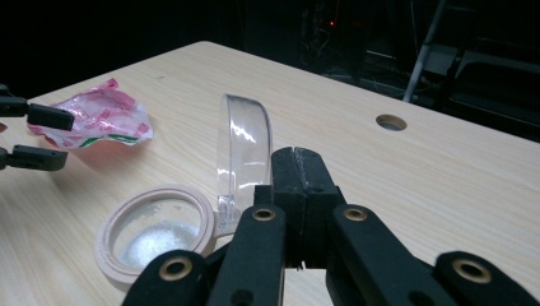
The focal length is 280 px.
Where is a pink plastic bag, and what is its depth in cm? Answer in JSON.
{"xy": [111, 116], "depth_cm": 40.4}
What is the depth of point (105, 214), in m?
0.309
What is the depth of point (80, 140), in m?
0.348
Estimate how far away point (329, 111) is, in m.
0.482
